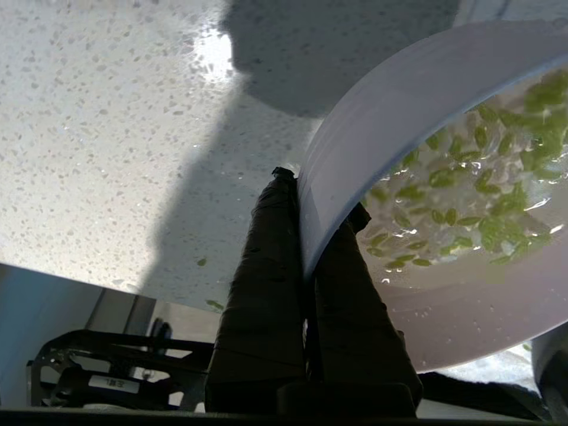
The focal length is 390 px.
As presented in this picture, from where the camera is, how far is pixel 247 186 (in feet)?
0.858

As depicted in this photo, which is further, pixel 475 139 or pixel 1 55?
pixel 1 55

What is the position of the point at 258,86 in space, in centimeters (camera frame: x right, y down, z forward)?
(-1.5, -7.4, 22.4)

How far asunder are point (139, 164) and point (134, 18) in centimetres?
8.6

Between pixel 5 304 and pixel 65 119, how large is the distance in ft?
1.084

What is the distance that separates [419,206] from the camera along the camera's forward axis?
15.4 cm

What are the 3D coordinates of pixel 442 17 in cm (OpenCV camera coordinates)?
(8.4, -10.4, 21.1)

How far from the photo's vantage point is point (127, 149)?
23.7cm

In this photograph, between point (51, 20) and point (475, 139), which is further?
point (51, 20)

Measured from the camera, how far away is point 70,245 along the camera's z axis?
0.278 meters

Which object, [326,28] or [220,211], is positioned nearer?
[326,28]

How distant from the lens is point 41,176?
0.795 feet

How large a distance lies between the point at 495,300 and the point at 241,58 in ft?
0.570

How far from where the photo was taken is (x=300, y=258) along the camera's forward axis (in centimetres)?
10.0

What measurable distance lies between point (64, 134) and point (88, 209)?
56 mm

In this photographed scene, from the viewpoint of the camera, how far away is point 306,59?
218 millimetres

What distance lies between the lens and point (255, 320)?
0.080m
